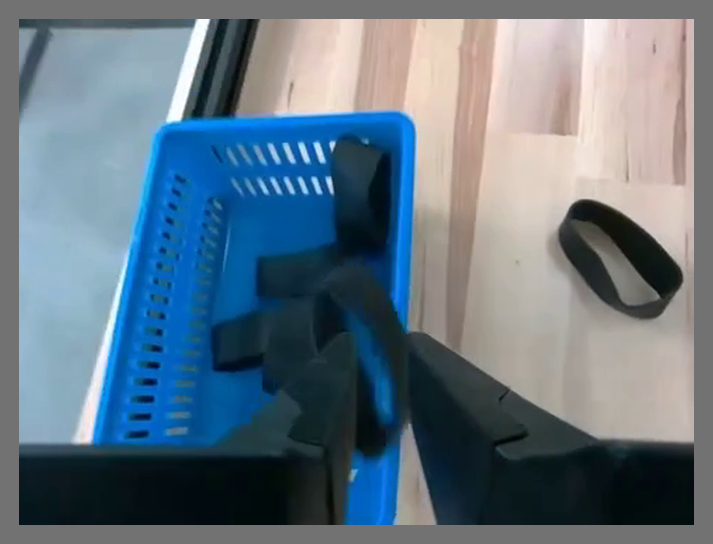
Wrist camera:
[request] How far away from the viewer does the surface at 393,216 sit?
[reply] Around 7.2 inches.
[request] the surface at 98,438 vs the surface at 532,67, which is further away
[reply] The surface at 532,67.
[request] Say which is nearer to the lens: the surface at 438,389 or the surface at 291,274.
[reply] The surface at 438,389.
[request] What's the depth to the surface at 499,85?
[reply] Around 9.4 inches.
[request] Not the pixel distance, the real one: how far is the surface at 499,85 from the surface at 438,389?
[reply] Around 8.2 inches.
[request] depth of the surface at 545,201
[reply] Around 8.6 inches.
